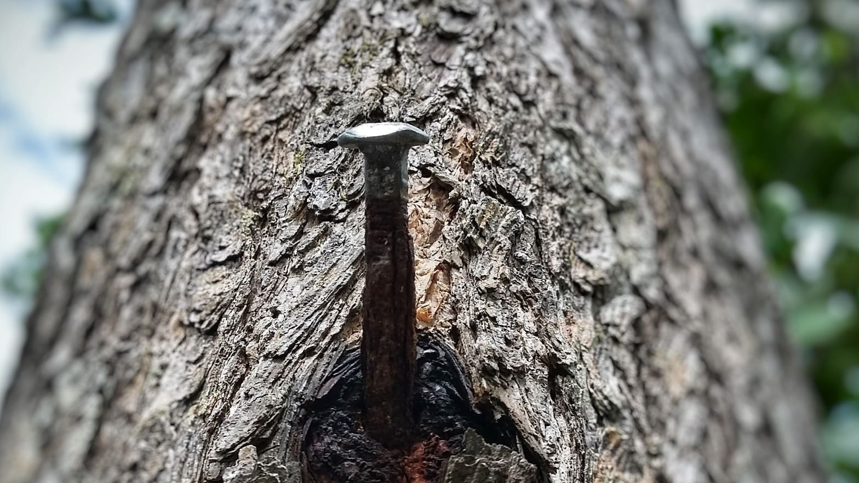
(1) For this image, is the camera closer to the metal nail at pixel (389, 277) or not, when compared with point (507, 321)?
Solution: yep
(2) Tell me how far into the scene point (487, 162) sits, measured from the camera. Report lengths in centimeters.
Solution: approx. 38.4 centimeters
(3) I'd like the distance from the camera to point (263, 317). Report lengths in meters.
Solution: approx. 0.359 meters
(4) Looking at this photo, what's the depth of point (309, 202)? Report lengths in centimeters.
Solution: approx. 37.4 centimeters
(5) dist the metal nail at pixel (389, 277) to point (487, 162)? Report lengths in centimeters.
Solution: approx. 9.9 centimeters
